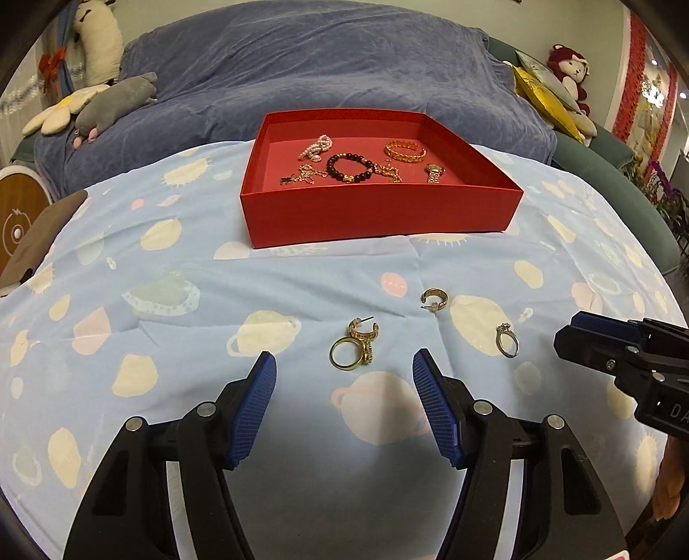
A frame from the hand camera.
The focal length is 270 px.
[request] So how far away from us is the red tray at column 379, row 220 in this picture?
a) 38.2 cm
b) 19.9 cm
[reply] b)
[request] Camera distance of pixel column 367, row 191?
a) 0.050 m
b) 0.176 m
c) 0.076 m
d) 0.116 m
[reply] b)
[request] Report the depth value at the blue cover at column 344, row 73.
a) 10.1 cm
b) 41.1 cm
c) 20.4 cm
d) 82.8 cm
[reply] d)
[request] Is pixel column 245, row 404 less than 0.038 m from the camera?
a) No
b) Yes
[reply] a)
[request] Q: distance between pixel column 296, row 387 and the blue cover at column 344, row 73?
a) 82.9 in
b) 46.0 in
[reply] b)
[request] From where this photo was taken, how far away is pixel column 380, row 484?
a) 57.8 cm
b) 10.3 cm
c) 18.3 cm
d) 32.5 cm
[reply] b)
